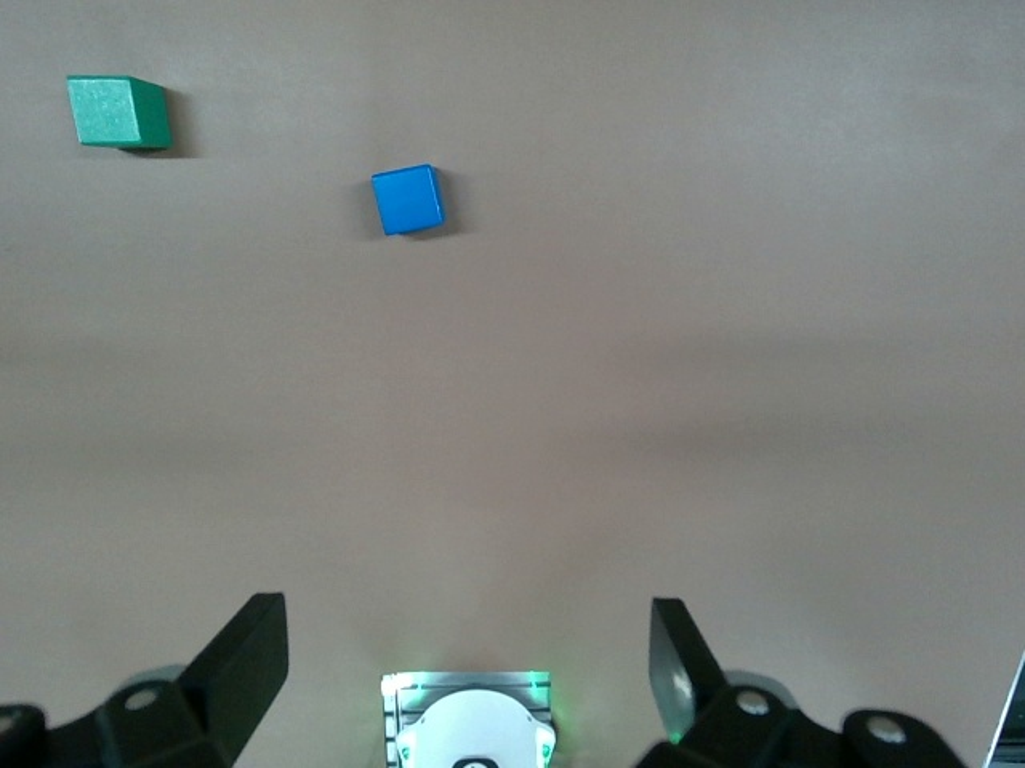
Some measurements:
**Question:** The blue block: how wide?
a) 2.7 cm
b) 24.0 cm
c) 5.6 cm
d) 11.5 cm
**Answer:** c

